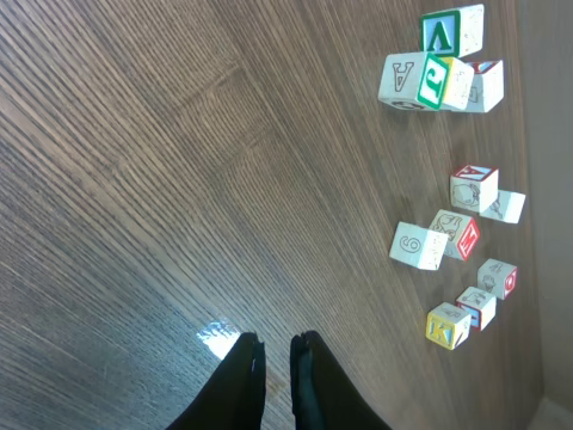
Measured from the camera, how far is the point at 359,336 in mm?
314

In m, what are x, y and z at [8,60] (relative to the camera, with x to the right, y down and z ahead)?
(-0.097, -0.054, 0.133)

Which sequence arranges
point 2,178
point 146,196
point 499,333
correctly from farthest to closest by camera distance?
point 499,333
point 146,196
point 2,178

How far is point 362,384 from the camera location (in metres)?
0.33

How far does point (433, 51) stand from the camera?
26.7 cm

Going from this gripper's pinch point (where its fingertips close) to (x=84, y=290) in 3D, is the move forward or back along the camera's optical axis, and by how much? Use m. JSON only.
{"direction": "forward", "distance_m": 0.072}

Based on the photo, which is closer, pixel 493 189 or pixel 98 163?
pixel 98 163

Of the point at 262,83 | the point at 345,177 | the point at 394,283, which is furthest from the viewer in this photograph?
the point at 394,283

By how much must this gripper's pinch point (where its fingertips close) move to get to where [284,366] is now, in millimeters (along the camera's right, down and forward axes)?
(1, 69, 168)

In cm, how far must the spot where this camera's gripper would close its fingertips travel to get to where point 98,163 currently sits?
11.4

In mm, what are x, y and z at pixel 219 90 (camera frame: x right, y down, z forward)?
(-32, -60, 186)

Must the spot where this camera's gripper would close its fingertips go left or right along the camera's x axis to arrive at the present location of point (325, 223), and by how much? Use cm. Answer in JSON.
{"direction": "right", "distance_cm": 2.7}

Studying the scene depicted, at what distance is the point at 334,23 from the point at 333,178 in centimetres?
9.1

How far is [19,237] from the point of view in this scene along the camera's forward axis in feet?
0.48

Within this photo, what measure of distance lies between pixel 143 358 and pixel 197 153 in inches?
4.20

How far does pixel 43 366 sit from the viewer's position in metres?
0.16

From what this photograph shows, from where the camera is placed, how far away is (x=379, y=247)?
30.1 centimetres

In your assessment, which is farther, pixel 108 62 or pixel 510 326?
pixel 510 326

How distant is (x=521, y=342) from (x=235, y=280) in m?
0.59

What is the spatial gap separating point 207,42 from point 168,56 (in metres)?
0.02

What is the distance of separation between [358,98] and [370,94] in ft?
0.04

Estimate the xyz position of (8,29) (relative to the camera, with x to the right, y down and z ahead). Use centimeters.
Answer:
(-9.6, -6.4, 13.1)

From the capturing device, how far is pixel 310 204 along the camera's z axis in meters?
0.24

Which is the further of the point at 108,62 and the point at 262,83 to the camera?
the point at 262,83

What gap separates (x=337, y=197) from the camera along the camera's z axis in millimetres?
257

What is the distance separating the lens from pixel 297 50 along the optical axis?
0.690 ft

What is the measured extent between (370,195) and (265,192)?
9.4 cm
